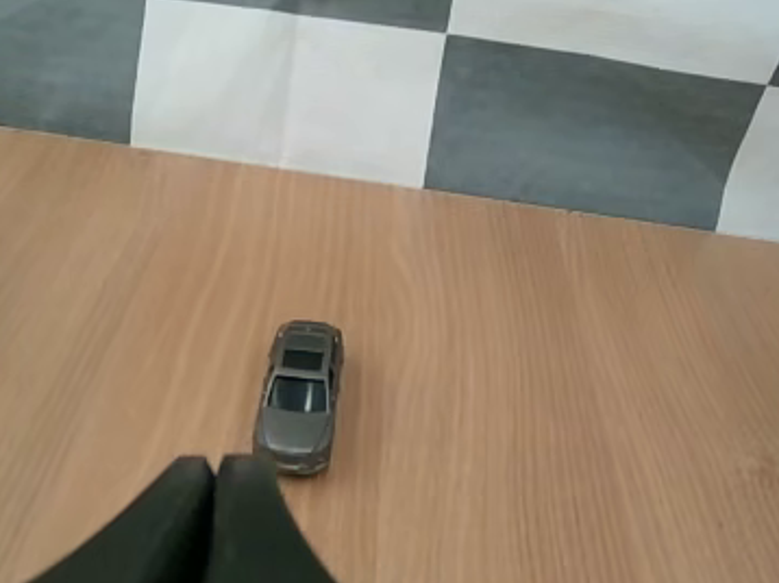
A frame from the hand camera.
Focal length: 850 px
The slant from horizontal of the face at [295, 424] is 14°.
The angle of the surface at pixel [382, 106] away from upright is 22°.
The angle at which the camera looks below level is 36°.
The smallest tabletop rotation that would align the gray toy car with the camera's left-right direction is 88°.
